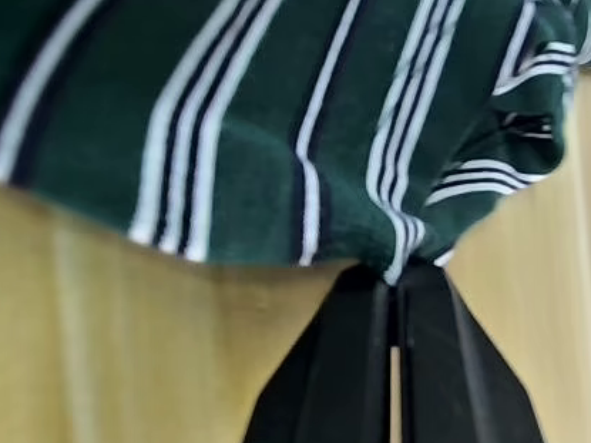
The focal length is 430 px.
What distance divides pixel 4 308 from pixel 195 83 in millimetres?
50

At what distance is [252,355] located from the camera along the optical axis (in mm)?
96

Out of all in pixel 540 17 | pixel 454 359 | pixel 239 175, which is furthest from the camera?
pixel 540 17

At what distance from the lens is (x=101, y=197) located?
0.082m

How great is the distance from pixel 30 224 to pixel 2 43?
0.029m

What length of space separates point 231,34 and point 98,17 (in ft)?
0.074

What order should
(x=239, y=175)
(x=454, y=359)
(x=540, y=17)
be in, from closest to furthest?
(x=454, y=359)
(x=239, y=175)
(x=540, y=17)

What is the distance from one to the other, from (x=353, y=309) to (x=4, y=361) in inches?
2.26

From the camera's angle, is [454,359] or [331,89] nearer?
[454,359]

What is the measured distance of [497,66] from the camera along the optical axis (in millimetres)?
120

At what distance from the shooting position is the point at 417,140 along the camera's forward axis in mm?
113

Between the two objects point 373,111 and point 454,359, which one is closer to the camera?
point 454,359

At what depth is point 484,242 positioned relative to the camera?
0.135 m

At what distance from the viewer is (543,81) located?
12.4cm

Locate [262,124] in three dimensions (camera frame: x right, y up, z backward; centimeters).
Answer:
(-0.7, 2.0, -9.3)

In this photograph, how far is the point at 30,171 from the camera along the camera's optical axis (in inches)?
3.10

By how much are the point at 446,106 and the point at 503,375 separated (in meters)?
0.078

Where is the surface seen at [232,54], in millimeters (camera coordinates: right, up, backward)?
(-12, 33, -90)

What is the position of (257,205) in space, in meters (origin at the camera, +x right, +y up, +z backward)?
(-0.007, 0.003, -0.089)

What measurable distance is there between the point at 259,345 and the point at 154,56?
0.061 meters

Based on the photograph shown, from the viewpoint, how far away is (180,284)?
88 mm

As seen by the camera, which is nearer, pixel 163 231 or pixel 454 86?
pixel 163 231

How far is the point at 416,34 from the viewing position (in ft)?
0.360
